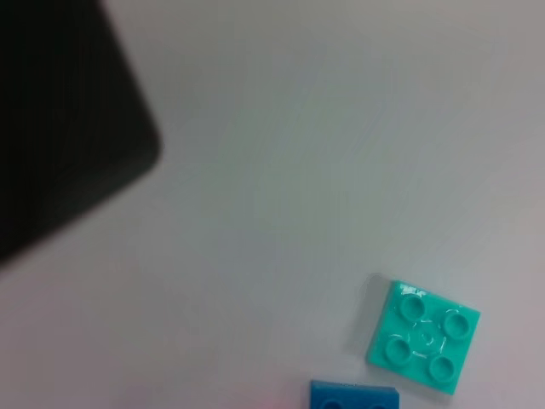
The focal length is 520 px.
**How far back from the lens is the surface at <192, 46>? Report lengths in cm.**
Estimated at 21.3 centimetres.

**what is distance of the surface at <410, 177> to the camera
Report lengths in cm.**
I'd say 20.1 centimetres.

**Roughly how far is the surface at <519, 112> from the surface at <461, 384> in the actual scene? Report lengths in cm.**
Just about 10.6 centimetres.

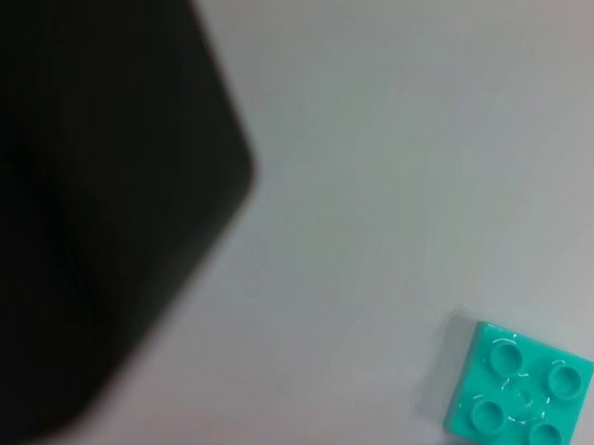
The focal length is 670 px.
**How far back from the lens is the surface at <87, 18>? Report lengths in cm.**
Estimated at 20.5 centimetres.

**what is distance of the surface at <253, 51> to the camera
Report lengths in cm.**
I'd say 20.3 centimetres.

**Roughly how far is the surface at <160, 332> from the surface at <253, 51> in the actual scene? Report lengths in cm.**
Just about 8.8 centimetres.

